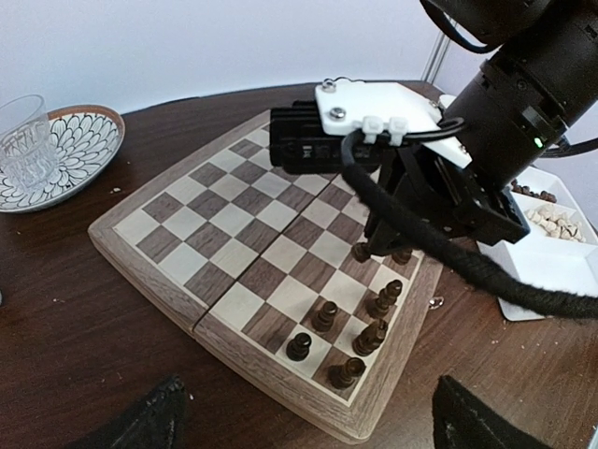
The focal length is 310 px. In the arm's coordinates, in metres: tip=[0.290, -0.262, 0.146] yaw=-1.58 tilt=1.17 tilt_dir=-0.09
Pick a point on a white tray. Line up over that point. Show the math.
White tray: pixel (547, 262)
Going straight down, the gripper lands at: (275, 434)
Offset right in the picture ≈ 0.364 m
Offset up in the picture ≈ 0.189 m
Picture right, in the arm's axes = (cos(yaw), sin(yaw)) = (cos(-1.58), sin(-1.58)) = (-0.009, -1.000)
Picture up, in the arm's axes = (-sin(yaw), cos(yaw)) = (1.000, -0.009)
Move = offset right * picture right + offset up * picture up = 0.364 * (-0.009, -1.000) + 0.189 * (1.000, -0.009) = (0.186, -0.366) m
Target = tip + move = (0.290, -0.262) + (0.186, -0.366) = (0.476, -0.628) m
Length of the move = sqrt(0.186^2 + (-0.366)^2) = 0.411 m
Lined up before the move (within 0.02 m)? 0.411 >= 0.02, so no
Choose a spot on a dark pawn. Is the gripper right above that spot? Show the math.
Dark pawn: pixel (297, 348)
Going straight down, the gripper lands at: (275, 434)
Offset right in the picture ≈ 0.009 m
Offset up in the picture ≈ 0.054 m
Picture right, in the arm's axes = (cos(yaw), sin(yaw)) = (cos(-1.58), sin(-1.58)) = (-0.009, -1.000)
Picture up, in the arm's axes = (-sin(yaw), cos(yaw)) = (1.000, -0.009)
Move = offset right * picture right + offset up * picture up = 0.009 * (-0.009, -1.000) + 0.054 * (1.000, -0.009) = (0.054, -0.009) m
Target = tip + move = (0.290, -0.262) + (0.054, -0.009) = (0.344, -0.271) m
Length of the move = sqrt(0.054^2 + (-0.009)^2) = 0.055 m
Lined up (within 0.02 m)? 0.055 >= 0.02, so no
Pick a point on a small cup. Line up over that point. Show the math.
Small cup: pixel (35, 163)
Going straight down, the gripper lands at: (275, 434)
Offset right in the picture ≈ -0.296 m
Offset up in the picture ≈ 0.203 m
Picture right, in the arm's axes = (cos(yaw), sin(yaw)) = (cos(-1.58), sin(-1.58)) = (-0.009, -1.000)
Picture up, in the arm's axes = (-sin(yaw), cos(yaw)) = (1.000, -0.009)
Move = offset right * picture right + offset up * picture up = -0.296 * (-0.009, -1.000) + 0.203 * (1.000, -0.009) = (0.206, 0.294) m
Target = tip + move = (0.290, -0.262) + (0.206, 0.294) = (0.496, 0.032) m
Length of the move = sqrt(0.206^2 + 0.294^2) = 0.359 m
Lined up before the move (within 0.02 m)? 0.359 >= 0.02, so no
